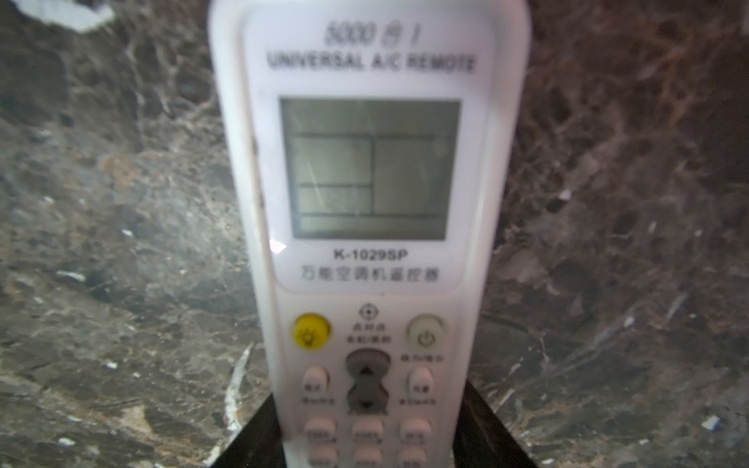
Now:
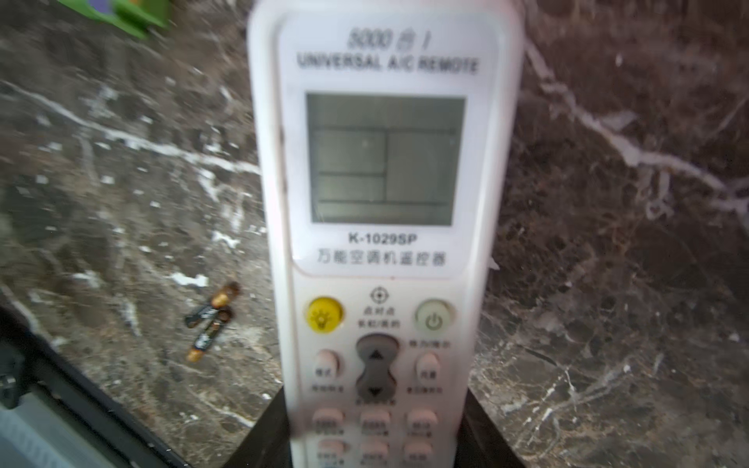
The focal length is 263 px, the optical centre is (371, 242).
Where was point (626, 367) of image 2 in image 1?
[629, 321]
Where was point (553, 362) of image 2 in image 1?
[523, 329]
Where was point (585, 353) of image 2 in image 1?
[574, 309]
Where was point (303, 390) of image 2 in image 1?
moved
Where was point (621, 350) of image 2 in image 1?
[628, 296]
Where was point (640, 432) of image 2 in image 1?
[626, 397]
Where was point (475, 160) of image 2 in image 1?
moved
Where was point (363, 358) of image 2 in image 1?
moved
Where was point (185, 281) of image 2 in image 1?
out of view
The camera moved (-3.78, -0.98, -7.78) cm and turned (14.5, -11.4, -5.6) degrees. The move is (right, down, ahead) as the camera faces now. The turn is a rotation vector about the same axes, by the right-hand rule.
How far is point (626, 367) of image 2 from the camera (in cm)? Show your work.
In image 1: (629, 321)
Lens distortion: small, but non-square pixels can throw off triangulation
Estimated depth ≈ 13.5 cm
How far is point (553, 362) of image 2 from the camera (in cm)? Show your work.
In image 1: (523, 329)
Lens distortion: small, but non-square pixels can throw off triangulation
Estimated depth ≈ 14.3 cm
